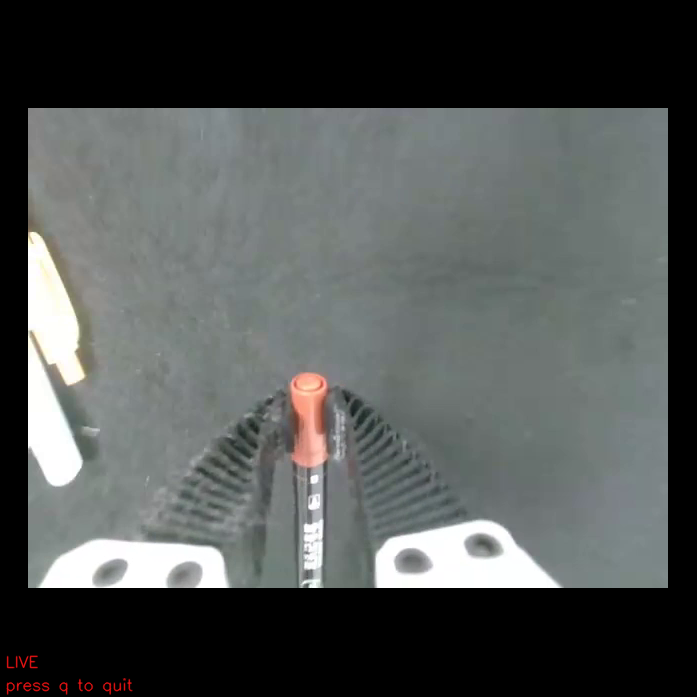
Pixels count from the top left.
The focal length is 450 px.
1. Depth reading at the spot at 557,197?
around 8.3 inches
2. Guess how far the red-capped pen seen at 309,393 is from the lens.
around 4.8 inches
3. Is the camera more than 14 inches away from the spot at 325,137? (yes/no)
no
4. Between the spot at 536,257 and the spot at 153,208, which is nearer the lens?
the spot at 153,208
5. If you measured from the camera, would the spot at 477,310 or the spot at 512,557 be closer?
the spot at 512,557
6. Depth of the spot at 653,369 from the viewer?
around 9.2 inches
